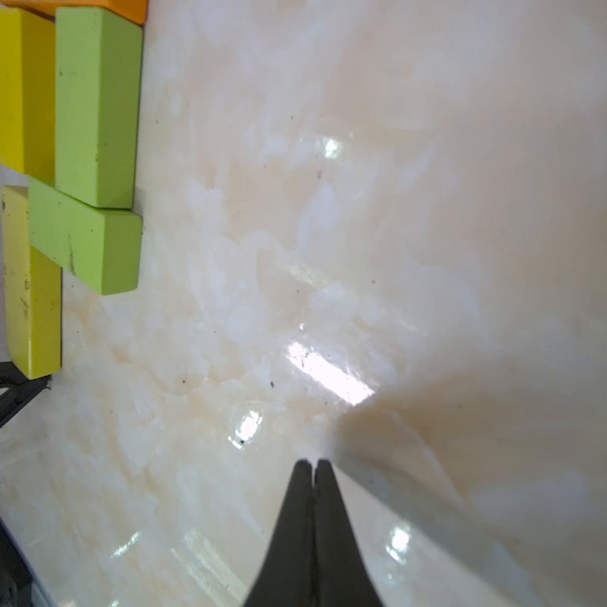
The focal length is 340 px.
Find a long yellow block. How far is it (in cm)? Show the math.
Position in the image: (34, 276)
Edge pixels: (4, 283), (60, 280)
Apparent size = √((60 − 4)² + (283 − 280)²) = 56 px
Real size ≈ 2.9 cm
Distance = focal length × real size / apparent size = 340 × 2.9 / 56 = 17.6 cm
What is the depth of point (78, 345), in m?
0.175
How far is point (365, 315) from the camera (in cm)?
9.2
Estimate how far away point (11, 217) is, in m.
0.163
